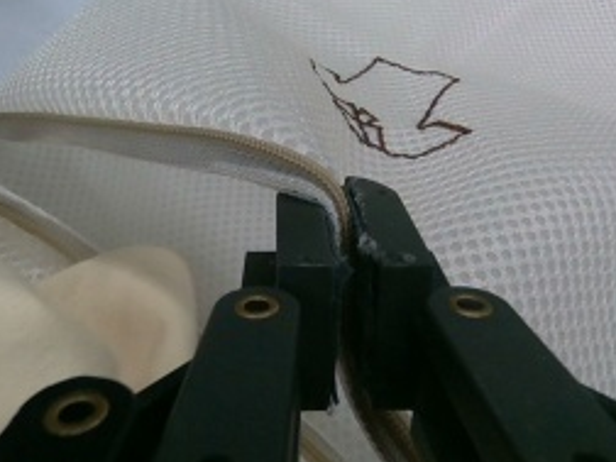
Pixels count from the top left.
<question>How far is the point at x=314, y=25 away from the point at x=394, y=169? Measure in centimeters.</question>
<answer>8.8 cm</answer>
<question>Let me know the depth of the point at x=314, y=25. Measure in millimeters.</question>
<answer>241 mm</answer>
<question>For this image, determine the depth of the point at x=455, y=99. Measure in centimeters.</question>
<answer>23.1 cm</answer>
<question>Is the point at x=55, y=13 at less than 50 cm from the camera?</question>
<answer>yes</answer>
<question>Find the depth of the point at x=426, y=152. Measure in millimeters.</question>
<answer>207 mm</answer>
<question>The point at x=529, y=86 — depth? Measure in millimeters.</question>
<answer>245 mm</answer>
